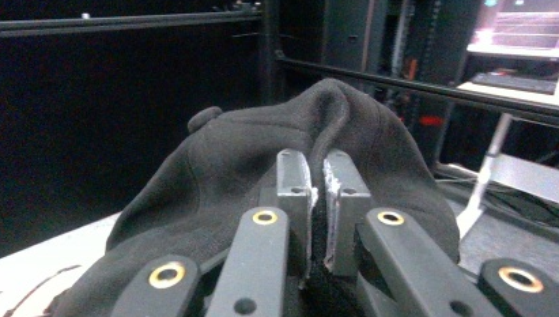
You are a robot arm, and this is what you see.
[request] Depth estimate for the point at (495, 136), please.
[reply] 135.6 centimeters
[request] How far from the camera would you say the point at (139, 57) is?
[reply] 117.6 centimeters
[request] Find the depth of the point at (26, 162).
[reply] 105.6 centimeters
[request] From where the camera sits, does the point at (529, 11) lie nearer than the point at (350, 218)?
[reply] no
